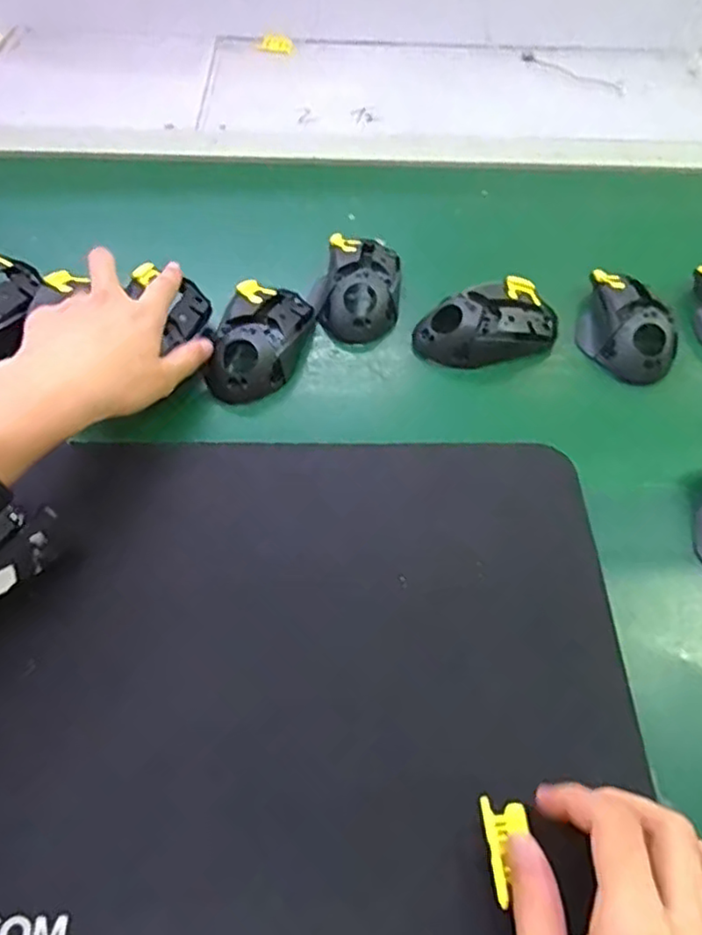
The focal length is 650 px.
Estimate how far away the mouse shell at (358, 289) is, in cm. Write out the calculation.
Endpoints: (356, 238), (356, 346)
Real span ≈ 9.0 cm
Span in the image = 346 - 238 = 108 px
Distance = focal length × real span / span in the image = 650 × 9.0 / 108 = 54.2 cm
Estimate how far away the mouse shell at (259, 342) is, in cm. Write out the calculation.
Endpoints: (283, 289), (232, 405)
Real span ≈ 9.8 cm
Span in the image = √((283 - 232)² + (405 - 289)²) = 127 px
Distance = focal length × real span / span in the image = 650 × 9.8 / 127 = 50.2 cm
